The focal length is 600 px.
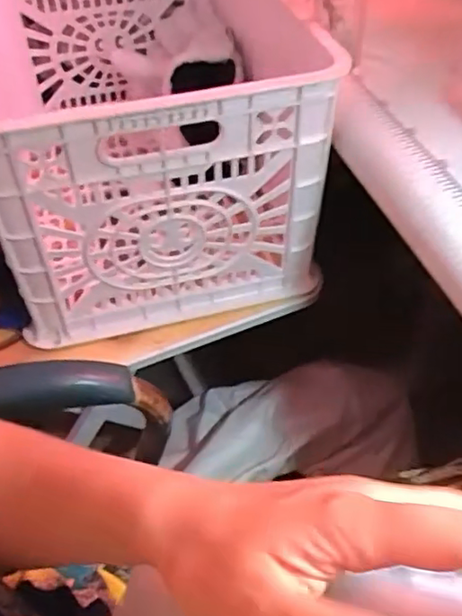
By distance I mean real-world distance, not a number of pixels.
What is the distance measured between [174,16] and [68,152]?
47.9cm

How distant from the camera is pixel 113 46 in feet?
2.82

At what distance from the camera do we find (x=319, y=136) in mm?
545

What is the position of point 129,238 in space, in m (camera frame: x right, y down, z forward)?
(-0.099, -0.068, 0.577)

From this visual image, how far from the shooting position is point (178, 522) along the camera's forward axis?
8.87 inches

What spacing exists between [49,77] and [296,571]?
84.8 centimetres

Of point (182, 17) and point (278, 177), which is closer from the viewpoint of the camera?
point (278, 177)

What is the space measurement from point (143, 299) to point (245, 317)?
116 millimetres

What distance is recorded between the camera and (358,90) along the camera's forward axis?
0.57m

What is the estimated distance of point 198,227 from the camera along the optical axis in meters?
0.59

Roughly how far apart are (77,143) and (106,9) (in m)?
0.46

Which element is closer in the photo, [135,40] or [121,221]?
[121,221]

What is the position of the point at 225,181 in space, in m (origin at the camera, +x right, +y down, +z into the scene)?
(-0.006, -0.118, 0.551)

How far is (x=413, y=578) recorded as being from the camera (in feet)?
0.72

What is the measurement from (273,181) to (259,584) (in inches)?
16.90

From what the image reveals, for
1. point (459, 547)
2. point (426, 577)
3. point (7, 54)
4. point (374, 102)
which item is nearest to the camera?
point (459, 547)

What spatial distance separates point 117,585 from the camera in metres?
0.42

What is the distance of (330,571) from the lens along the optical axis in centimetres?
20.2

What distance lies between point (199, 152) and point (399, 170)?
0.17 m

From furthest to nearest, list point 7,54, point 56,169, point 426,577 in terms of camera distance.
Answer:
point 7,54, point 56,169, point 426,577

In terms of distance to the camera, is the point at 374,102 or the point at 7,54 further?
the point at 7,54

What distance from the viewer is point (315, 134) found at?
0.54 m

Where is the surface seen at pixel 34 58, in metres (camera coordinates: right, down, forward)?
(-0.287, -0.363, 0.847)
